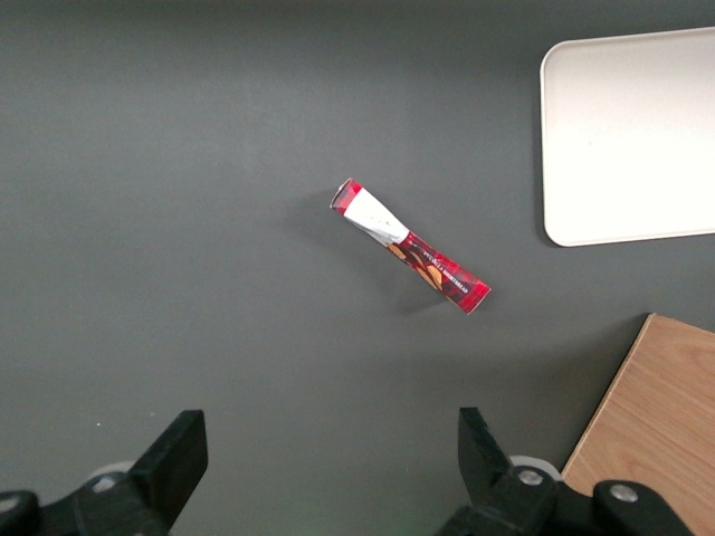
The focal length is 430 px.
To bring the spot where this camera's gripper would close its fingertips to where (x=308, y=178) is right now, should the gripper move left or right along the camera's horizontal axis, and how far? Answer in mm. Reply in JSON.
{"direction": "left", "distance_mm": 59}

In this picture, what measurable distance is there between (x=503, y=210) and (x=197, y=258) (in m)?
0.431

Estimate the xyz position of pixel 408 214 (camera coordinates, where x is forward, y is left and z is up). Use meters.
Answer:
(0.598, -0.065, 0.081)

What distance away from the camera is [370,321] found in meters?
0.623

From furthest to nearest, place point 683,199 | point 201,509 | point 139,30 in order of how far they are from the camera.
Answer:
point 201,509 → point 683,199 → point 139,30

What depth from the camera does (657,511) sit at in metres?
0.090

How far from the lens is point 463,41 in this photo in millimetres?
560

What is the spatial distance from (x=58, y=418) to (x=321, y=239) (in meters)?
0.482

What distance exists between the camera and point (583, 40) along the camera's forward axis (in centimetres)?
55.7

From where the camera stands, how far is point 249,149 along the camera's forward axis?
58.2cm

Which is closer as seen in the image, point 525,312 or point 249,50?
point 249,50

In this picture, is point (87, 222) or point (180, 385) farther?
point (180, 385)

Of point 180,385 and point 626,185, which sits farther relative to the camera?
point 180,385

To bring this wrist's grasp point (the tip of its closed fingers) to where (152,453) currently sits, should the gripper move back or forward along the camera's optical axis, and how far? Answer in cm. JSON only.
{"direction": "back", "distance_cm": 4.5}

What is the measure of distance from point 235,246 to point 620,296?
0.552m

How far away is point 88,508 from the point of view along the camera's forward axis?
0.311 ft

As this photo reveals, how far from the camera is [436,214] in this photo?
0.598 m

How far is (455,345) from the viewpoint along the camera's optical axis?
630mm

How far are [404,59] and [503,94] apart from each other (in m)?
0.138

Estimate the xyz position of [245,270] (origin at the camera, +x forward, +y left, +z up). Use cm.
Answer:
(61.0, 16.3, 0.4)

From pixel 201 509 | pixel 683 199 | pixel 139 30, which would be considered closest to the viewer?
pixel 139 30

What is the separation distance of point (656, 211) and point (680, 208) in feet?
0.110

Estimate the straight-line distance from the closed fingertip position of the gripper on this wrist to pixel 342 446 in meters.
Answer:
0.536

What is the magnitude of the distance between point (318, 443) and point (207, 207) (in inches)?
15.14

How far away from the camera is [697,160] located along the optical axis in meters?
0.584

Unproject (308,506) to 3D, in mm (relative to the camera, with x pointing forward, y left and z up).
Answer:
(674, 81, -364)

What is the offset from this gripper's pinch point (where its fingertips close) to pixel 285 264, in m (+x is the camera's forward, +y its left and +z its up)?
(0.445, 0.094, 0.066)
